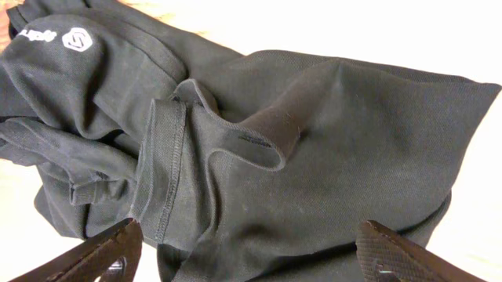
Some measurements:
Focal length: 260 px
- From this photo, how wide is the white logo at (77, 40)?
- 17 millimeters.
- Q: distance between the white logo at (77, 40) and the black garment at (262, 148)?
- 157 millimeters.
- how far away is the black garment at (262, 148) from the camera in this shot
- 153 millimeters.
